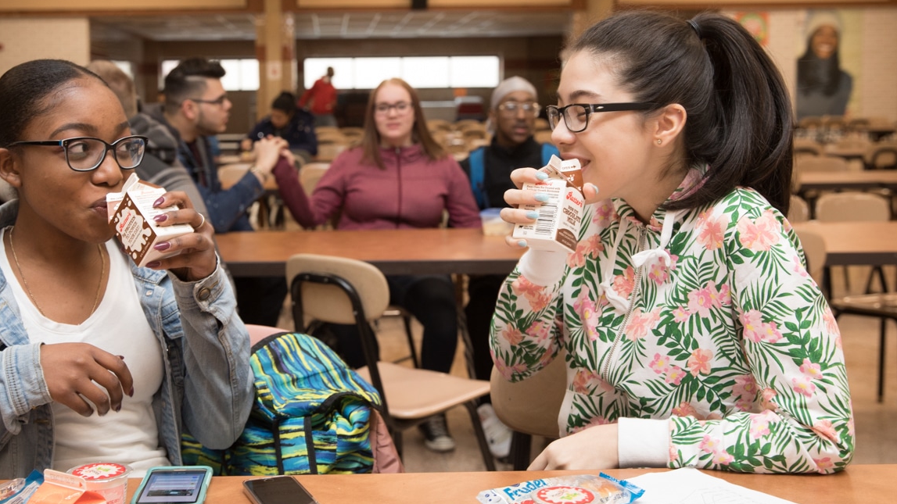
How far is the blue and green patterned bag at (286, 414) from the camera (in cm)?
155.5
